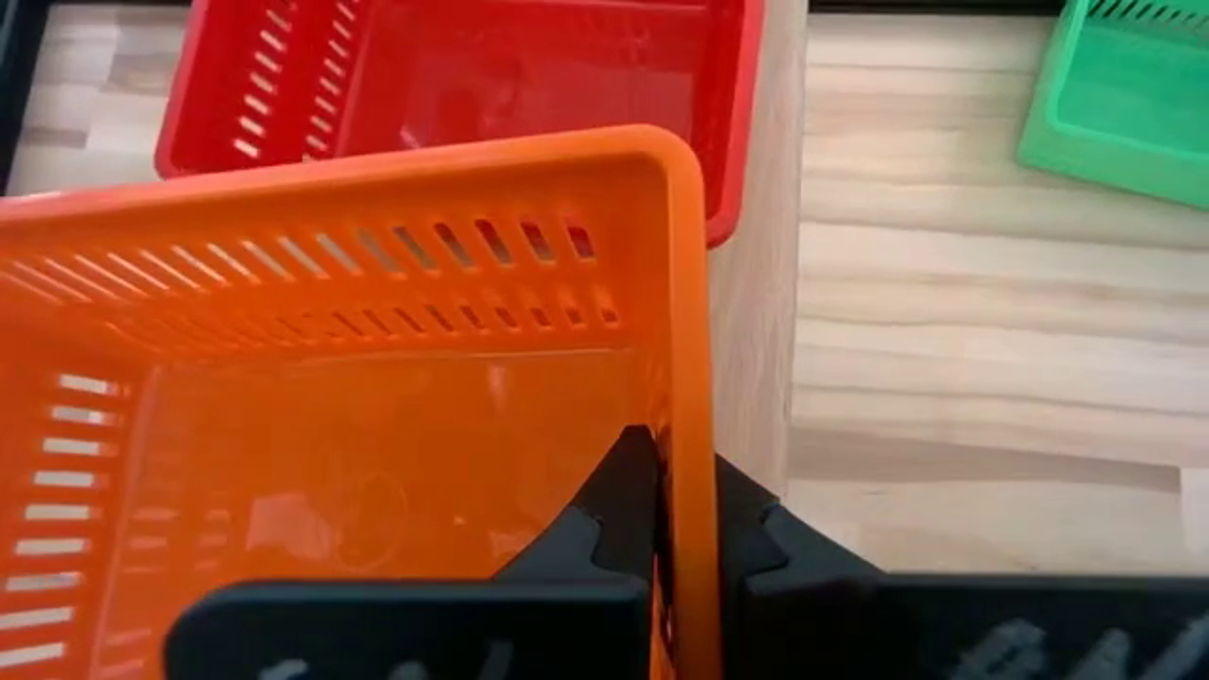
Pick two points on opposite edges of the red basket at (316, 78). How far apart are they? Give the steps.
Real span ≈ 16.0 cm
Edges: (183, 58), (748, 124)
Span in pixels = √((748 - 183)² + (124 - 58)²) = 569 px
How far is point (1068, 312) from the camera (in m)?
0.332
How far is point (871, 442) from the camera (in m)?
0.331
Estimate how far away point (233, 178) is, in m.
0.105
